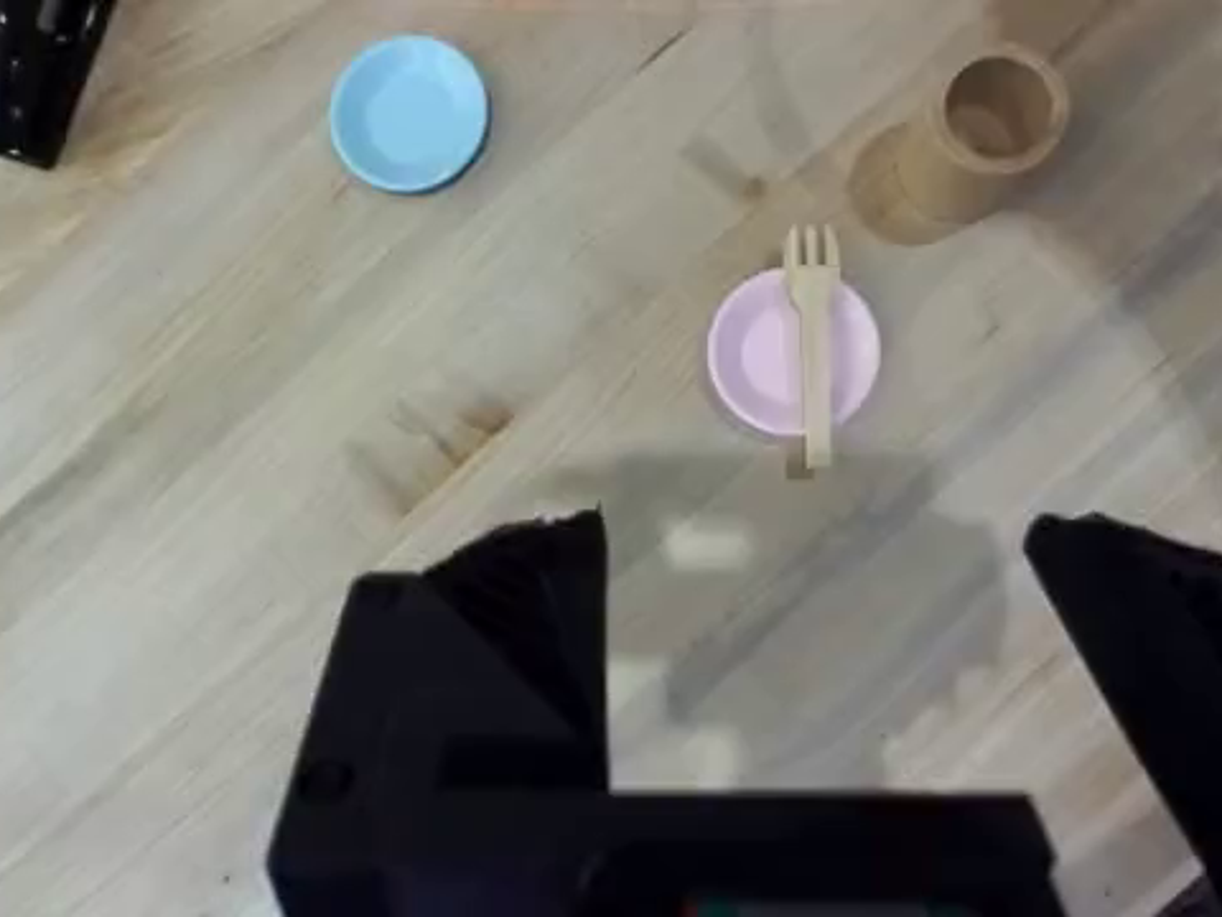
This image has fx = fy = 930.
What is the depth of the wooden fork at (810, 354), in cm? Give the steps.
Physical span: about 11.7 cm
Edge pixels: (810, 225), (810, 472)
Apparent span = 472 - 225 = 247 px
Depth = focal length * physical span / apparent span = 930 * 11.7 / 247 = 44.1 cm
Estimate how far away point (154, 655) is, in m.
0.453
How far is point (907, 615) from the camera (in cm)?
42.9
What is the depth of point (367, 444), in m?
0.455
